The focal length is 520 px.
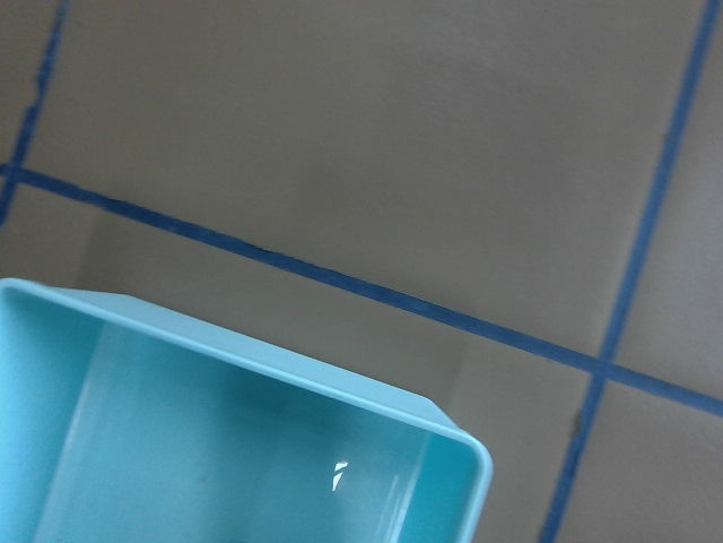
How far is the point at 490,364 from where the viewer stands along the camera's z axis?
0.337 meters

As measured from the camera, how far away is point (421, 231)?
34.0cm

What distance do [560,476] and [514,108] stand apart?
0.239 m

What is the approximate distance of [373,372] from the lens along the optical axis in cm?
34.0

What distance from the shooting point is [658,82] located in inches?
13.27

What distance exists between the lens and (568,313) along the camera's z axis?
1.102ft

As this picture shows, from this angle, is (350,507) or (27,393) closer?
(27,393)

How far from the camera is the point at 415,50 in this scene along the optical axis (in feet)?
1.125

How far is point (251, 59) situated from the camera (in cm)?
34.7

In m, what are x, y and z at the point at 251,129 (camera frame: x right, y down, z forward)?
(-0.074, -0.093, 0.346)

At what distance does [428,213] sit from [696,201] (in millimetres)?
172

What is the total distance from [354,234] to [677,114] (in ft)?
0.729

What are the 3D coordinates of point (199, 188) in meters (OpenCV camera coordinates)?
(-0.108, -0.054, 0.347)

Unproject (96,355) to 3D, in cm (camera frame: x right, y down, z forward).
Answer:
(-17.5, 5.6, 34.3)

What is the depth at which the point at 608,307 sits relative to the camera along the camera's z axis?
0.335 meters

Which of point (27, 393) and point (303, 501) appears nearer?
point (27, 393)

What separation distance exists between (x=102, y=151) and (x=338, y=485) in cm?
27.0

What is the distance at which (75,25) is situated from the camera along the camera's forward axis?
0.351 m

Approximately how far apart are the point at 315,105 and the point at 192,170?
9.2 centimetres

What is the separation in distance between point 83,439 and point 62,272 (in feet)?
0.365
